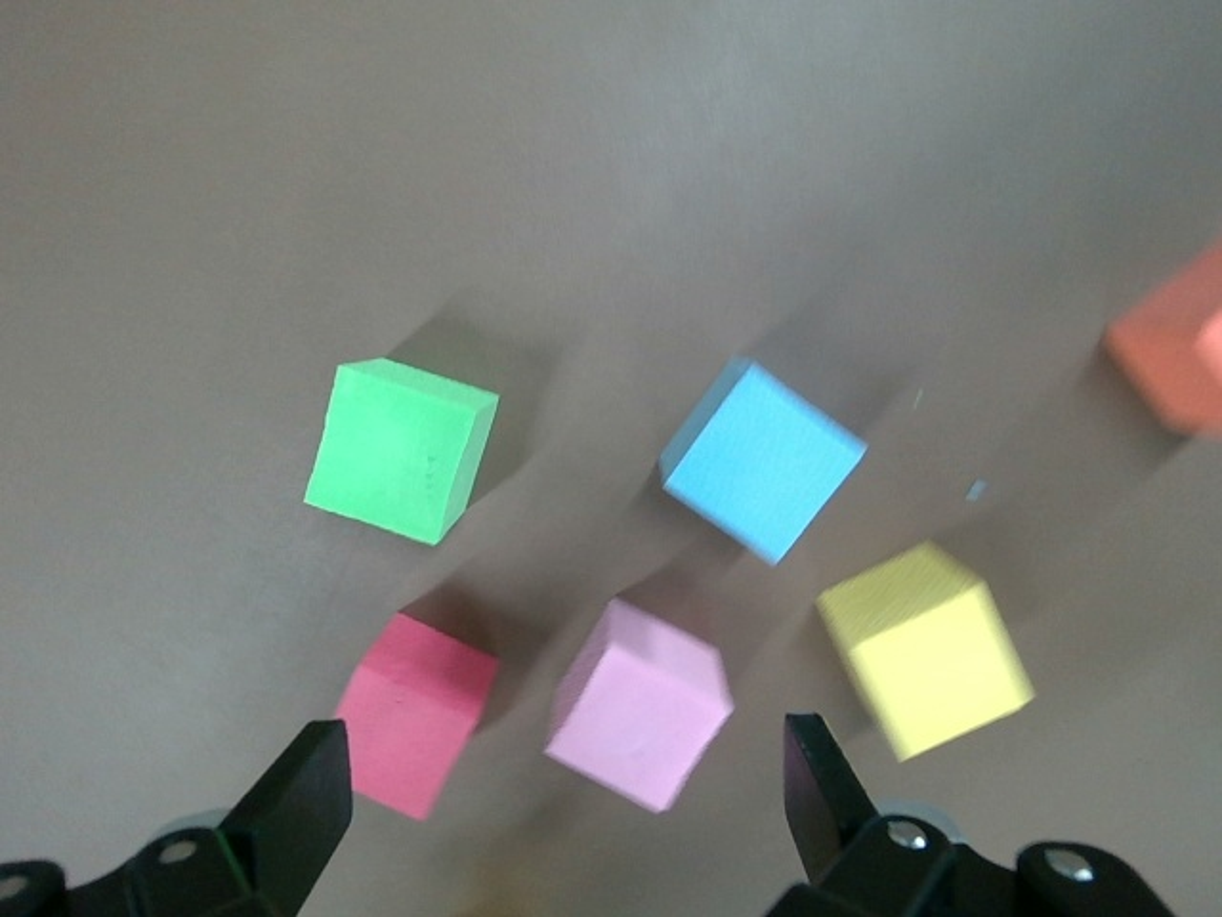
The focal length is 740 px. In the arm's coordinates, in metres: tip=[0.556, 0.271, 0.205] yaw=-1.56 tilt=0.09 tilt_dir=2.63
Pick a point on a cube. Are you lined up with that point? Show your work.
Cube: pixel (757, 459)
Going straight down, the gripper lands at: (607, 501)
Offset right in the image ≈ 0.064 m
Offset up in the image ≈ 0.032 m
Image right, in the arm's axes = (cos(yaw), sin(yaw)) = (cos(-1.56), sin(-1.56)) = (0.011, -1.000)
Image up, in the arm's axes = (-sin(yaw), cos(yaw)) = (1.000, 0.011)
Move = offset right × image right + offset up × image up = 0.064 × (0.011, -1.000) + 0.032 × (1.000, 0.011) = (0.033, -0.064) m
New position = tip + move = (0.556, 0.271) + (0.033, -0.064) = (0.589, 0.207) m
Length of the move = √(0.033² + (-0.064)²) = 0.072 m
Lined up (within 0.02 m)? 0.072 ≥ 0.02, so no
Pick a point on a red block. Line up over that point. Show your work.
Red block: pixel (417, 688)
Going straight down, the gripper lands at: (607, 501)
Offset right in the image ≈ -0.085 m
Offset up in the image ≈ -0.072 m
Image right, in the arm's axes = (cos(yaw), sin(yaw)) = (cos(-1.56), sin(-1.56)) = (0.011, -1.000)
Image up, in the arm's axes = (-sin(yaw), cos(yaw)) = (1.000, 0.011)
Move = offset right × image right + offset up × image up = -0.085 × (0.011, -1.000) + (-0.072) × (1.000, 0.011) = (-0.073, 0.084) m
New position = tip + move = (0.556, 0.271) + (-0.073, 0.084) = (0.483, 0.355) m
Length of the move = √((-0.073)² + 0.084²) = 0.111 m
Lined up before moving (within 0.02 m)? 0.111 ≥ 0.02, so no
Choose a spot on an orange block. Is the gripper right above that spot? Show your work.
Orange block: pixel (1165, 342)
Going straight down, the gripper lands at: (607, 501)
Offset right in the image ≈ 0.242 m
Offset up in the image ≈ 0.076 m
Image right, in the arm's axes = (cos(yaw), sin(yaw)) = (cos(-1.56), sin(-1.56)) = (0.011, -1.000)
Image up, in the arm's axes = (-sin(yaw), cos(yaw)) = (1.000, 0.011)
Move = offset right × image right + offset up × image up = 0.242 × (0.011, -1.000) + 0.076 × (1.000, 0.011) = (0.079, -0.241) m
New position = tip + move = (0.556, 0.271) + (0.079, -0.241) = (0.635, 0.030) m
Length of the move = √(0.079² + (-0.241)²) = 0.254 m
Lined up (within 0.02 m)? 0.254 ≥ 0.02, so no
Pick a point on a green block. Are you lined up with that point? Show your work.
Green block: pixel (405, 438)
Going straight down, the gripper lands at: (607, 501)
Offset right in the image ≈ -0.080 m
Offset up in the image ≈ 0.043 m
Image right, in the arm's axes = (cos(yaw), sin(yaw)) = (cos(-1.56), sin(-1.56)) = (0.011, -1.000)
Image up, in the arm's axes = (-sin(yaw), cos(yaw)) = (1.000, 0.011)
Move = offset right × image right + offset up × image up = -0.080 × (0.011, -1.000) + 0.043 × (1.000, 0.011) = (0.042, 0.080) m
New position = tip + move = (0.556, 0.271) + (0.042, 0.080) = (0.598, 0.351) m
Length of the move = √(0.042² + 0.080²) = 0.090 m
Lined up (within 0.02 m)? 0.090 ≥ 0.02, so no
